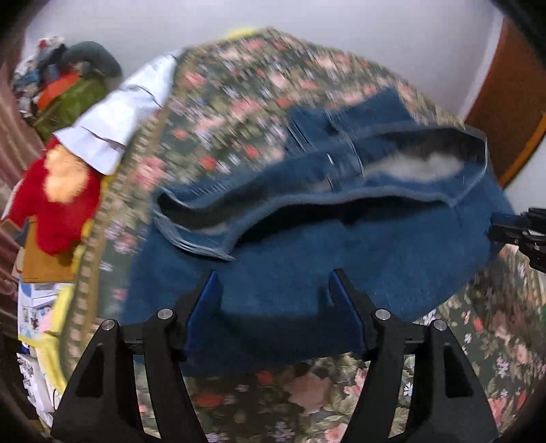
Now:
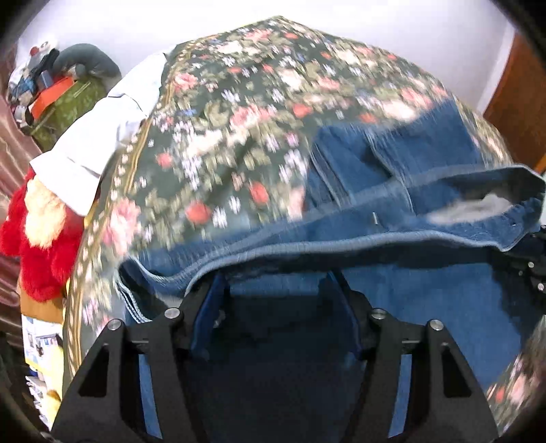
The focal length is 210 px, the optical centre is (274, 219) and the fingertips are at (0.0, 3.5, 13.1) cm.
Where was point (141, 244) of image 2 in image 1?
[166, 183]
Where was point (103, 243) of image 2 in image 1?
[133, 183]
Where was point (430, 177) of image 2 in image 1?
[368, 132]
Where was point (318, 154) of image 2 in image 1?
[292, 124]
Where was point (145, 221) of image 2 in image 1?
[168, 169]
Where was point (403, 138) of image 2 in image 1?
[354, 114]
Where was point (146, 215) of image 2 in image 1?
[169, 166]
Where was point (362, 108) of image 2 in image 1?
[330, 101]
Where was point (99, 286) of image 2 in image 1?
[129, 213]
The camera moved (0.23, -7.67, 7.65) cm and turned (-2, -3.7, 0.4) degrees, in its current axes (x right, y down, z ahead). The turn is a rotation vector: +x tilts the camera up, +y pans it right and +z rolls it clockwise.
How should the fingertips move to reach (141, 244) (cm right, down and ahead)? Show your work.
Match in image 1: (166, 183)
Lens distortion: too large to triangulate
Estimated depth: about 17.0 cm
Right of the camera: about -12.6 cm
Down from the camera: about 2.4 cm
From the fingertips = (right, down, depth) - fingertips = (-12.6, 2.4, 17.0) - (0.0, 3.5, 13.1) = (-12.6, -1.1, 3.9) cm
Between the fingers? no
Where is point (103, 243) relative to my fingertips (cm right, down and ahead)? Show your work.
Match in image 1: (133, 183)
Lens distortion: too large to triangulate
Estimated depth: about 15.8 cm
Right of the camera: about -17.2 cm
Down from the camera: about 2.4 cm
From the fingertips = (right, down, depth) - fingertips = (-17.2, 2.4, 15.8) - (0.0, 3.5, 13.1) = (-17.2, -1.1, 2.7) cm
Between the fingers? no
